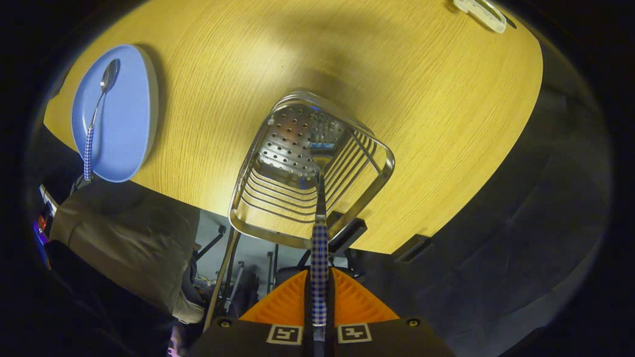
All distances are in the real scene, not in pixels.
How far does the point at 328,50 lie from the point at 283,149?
0.404 feet

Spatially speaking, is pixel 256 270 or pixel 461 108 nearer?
pixel 461 108

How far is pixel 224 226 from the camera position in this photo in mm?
1190

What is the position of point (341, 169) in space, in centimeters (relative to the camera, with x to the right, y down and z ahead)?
(2.7, -1.2, 22.3)

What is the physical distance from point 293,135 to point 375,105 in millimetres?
88

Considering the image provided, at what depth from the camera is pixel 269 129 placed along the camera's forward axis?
0.19 meters

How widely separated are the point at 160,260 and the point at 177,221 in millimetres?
133

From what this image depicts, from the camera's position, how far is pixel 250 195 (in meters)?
0.23

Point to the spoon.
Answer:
(97, 112)

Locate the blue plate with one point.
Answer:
(130, 119)

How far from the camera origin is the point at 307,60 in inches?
6.00

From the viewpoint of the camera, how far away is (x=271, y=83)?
16.4 cm

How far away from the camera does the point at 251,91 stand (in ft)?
0.55

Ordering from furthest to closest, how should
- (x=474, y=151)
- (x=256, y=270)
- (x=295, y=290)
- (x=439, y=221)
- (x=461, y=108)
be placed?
1. (x=256, y=270)
2. (x=439, y=221)
3. (x=474, y=151)
4. (x=461, y=108)
5. (x=295, y=290)

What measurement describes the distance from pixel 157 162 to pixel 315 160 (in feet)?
0.68

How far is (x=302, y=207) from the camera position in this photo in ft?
0.85

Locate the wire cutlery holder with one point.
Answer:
[307,168]

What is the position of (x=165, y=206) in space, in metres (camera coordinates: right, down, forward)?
(-0.368, 0.068, 0.379)

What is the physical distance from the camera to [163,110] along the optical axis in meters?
0.16

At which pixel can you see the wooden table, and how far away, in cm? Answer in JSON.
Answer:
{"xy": [414, 107], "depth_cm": 18.0}

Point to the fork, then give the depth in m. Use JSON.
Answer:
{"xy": [319, 254], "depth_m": 0.125}

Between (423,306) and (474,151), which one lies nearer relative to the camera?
(474,151)
